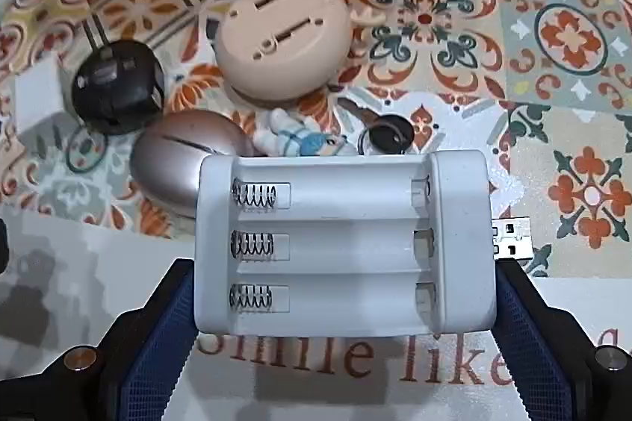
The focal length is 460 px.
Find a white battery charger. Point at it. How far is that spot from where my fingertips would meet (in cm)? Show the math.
Where the fingertips would meet: at (348, 274), depth ≈ 12.9 cm
White battery charger: at (341, 242), depth ≈ 11.2 cm
Forward = object depth − fingertip depth = 11.2 − 12.9 = -1.7 cm
Right of the fingertips ≈ -0.2 cm
Down from the fingertips ≈ -1.3 cm
Straight-line distance = √(forward² + right² + down²) = √((-1.7)² + (-0.2)² + (-1.3)²) = 2.1 cm
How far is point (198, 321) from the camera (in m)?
0.101
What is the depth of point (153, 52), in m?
0.235
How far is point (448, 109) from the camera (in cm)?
23.3
